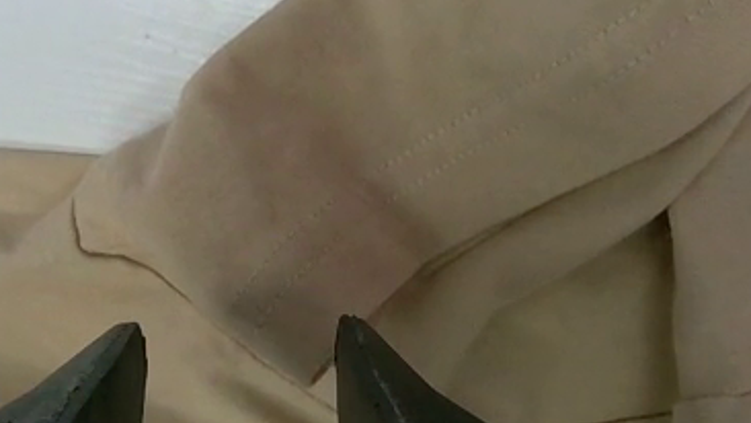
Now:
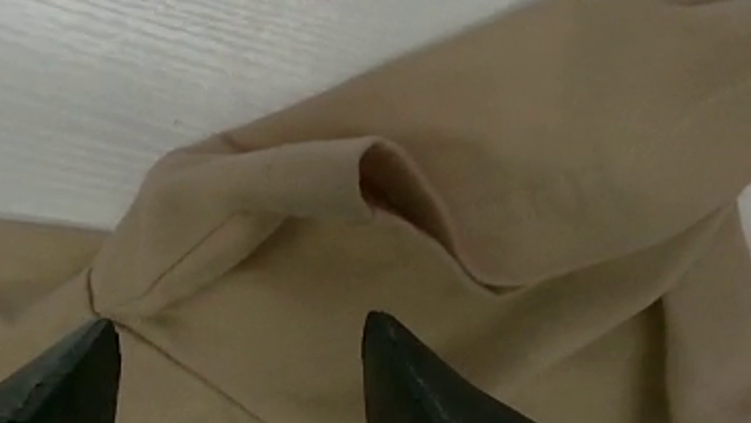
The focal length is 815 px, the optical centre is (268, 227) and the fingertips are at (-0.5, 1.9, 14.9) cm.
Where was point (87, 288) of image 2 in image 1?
[73, 214]
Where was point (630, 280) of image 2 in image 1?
[630, 190]
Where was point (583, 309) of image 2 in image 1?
[578, 226]
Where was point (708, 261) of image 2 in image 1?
[728, 163]
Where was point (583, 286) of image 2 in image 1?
[577, 200]
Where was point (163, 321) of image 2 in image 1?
[157, 248]
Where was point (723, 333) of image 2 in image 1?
[747, 254]
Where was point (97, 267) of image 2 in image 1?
[84, 192]
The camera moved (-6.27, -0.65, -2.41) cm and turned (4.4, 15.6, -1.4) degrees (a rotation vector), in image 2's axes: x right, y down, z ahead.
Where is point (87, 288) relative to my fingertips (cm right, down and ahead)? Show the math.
Match in image 1: (73, 214)
Lens distortion: small
Corrected for the turn = (73, 214) rotated by (-4.4, -15.6, 1.4) degrees = (-186, 271)
Parallax in x = -186 − 87 = -273 px
Pixels from centre = -186 − 268 = -454 px
Depth = (focal length × move right − pixels from centre × move ahead) / parallax = (815 × (-6.27) − (-454) × (-2.41)) / (-273) = (-5110.05 − 1094.14) / (-273) = -6204.19 / (-273) = 22.7 cm
Right of the camera = (x − centre x) × depth / focal length = (87 − 268) × 22.7 / 815 = -5.0 cm
Down from the camera = (y − centre y) × depth / focal length = (288 − 227) × 22.7 / 815 = 1.7 cm
Offset = (right, down, depth) − fingertips = (-5.0, 1.7, 22.7) − (-0.5, 1.9, 14.9) = (-4.5, -0.2, 7.8) cm
Would closing now pinch that exact spot? no
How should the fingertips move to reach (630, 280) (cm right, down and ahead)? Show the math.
Match in image 1: (630, 190)
Lens distortion: small
Corrected for the turn = (630, 190) rotated by (-4.4, -15.6, 1.4) degrees = (387, 259)
Parallax in x = 387 − 630 = -243 px
Pixels from centre = 387 − 268 = 119 px
Depth = (focal length × move right − pixels from centre × move ahead) / parallax = (815 × (-6.27) − 119 × (-2.41)) / (-243) = (-5110.05 − (-286.79)) / (-243) = -4823.26 / (-243) = 19.8 cm
Right of the camera = (x − centre x) × depth / focal length = (630 − 268) × 19.8 / 815 = 8.8 cm
Down from the camera = (y − centre y) × depth / focal length = (280 − 227) × 19.8 / 815 = 1.3 cm
Offset = (right, down, depth) − fingertips = (8.8, 1.3, 19.8) − (-0.5, 1.9, 14.9) = (9.3, -0.6, 4.9) cm
Would closing now pinch that exact spot? no
